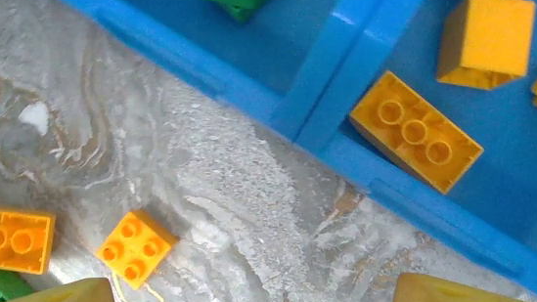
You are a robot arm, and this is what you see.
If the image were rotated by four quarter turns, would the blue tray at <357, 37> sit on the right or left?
right
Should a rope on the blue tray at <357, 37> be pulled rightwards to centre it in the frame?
no
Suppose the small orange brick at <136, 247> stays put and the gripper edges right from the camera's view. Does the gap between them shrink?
no
